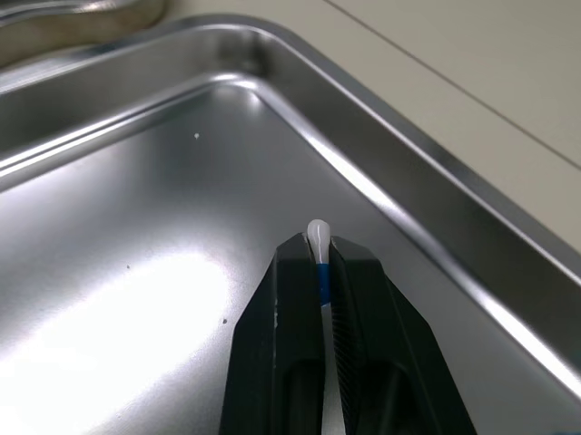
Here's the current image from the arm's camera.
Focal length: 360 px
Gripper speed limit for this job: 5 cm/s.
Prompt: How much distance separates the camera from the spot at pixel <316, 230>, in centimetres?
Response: Roughly 10.3 centimetres from the viewpoint.

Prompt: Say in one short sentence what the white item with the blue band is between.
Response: It is between the two gripper fingers.

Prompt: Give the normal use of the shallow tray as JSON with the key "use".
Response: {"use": "holding or carrying items"}

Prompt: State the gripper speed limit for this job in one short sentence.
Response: The gripper speed limit is 5 cm/s.

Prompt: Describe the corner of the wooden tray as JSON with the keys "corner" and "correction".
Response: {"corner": "rounded", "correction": "The tray is shiny metal, not wooden."}

